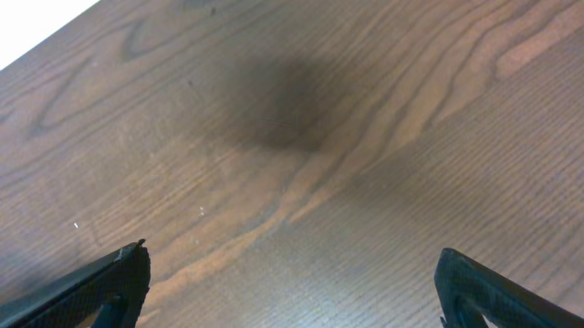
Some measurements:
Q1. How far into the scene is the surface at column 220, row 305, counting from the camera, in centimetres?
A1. 25.5

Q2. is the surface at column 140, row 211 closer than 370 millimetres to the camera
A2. Yes.

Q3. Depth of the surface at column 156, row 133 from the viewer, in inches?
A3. 11.9

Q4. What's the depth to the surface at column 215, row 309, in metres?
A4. 0.255

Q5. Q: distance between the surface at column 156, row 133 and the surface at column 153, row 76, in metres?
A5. 0.065

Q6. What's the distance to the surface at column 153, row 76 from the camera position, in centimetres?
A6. 31.7

